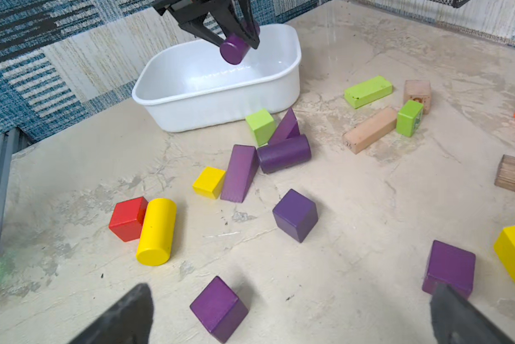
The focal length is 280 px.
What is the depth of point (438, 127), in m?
0.347
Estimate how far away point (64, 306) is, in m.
0.271
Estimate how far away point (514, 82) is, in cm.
38.0
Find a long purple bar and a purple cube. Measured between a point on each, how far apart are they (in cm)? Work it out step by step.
Long purple bar: at (287, 153), depth ≈ 32.8 cm
Purple cube: at (217, 307), depth ≈ 21.9 cm
Offset in the image plane ≈ 11.9 cm
Depth offset = 32.8 - 21.9 = 10.9 cm
Total distance = √(offset in the image plane² + depth offset²) = √(11.9² + 10.9²) = 16.1 cm
